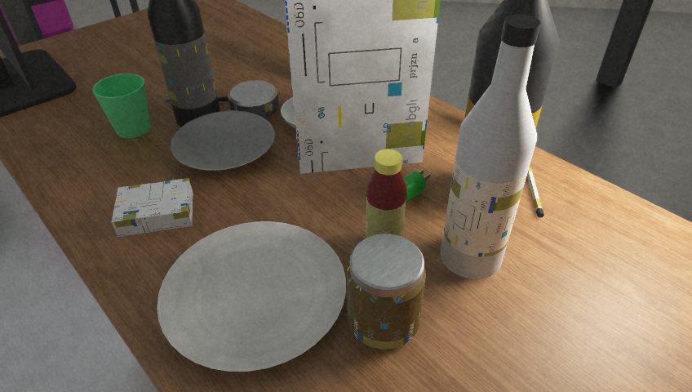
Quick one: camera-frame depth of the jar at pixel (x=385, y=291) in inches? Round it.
19 inches
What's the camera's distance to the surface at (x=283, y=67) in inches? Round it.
40 inches
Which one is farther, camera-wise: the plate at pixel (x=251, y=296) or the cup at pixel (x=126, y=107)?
the cup
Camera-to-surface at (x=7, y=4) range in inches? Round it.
65 inches
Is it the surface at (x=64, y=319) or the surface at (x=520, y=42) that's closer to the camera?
the surface at (x=520, y=42)
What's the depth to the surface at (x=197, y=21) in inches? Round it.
30 inches
